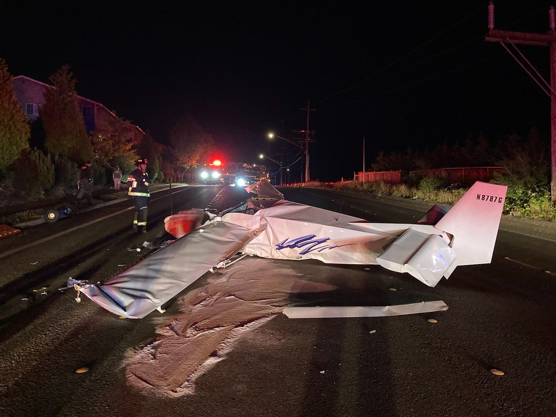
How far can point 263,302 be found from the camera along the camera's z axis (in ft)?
16.7

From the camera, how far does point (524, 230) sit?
40.5 feet

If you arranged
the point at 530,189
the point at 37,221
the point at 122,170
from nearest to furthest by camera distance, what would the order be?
the point at 37,221 < the point at 530,189 < the point at 122,170

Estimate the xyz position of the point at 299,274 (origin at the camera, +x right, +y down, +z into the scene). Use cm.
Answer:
(32, 102, 632)

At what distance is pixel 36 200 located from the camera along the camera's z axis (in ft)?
56.7

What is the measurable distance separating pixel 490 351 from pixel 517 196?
1408 centimetres

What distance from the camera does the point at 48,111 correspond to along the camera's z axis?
22344 millimetres

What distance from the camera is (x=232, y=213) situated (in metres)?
6.38

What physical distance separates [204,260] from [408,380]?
2.89 meters

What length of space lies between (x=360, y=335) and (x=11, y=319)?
3840 mm

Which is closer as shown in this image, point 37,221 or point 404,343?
point 404,343

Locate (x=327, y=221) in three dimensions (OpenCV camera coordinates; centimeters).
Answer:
(76, 20, 634)

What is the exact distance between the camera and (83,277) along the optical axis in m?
6.25

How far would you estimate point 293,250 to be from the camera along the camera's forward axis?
6.71m

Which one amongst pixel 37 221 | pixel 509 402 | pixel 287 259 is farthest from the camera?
pixel 37 221

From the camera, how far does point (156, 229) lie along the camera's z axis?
35.7 ft

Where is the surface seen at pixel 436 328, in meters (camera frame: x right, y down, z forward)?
(1.70, 1.29, 4.40)

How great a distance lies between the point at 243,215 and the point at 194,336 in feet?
8.41

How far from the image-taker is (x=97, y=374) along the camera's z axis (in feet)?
11.2

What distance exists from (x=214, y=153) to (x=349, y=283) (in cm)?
6639

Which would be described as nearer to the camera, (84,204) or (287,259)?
(287,259)

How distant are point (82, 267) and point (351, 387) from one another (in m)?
5.31

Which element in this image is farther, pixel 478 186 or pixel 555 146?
pixel 555 146
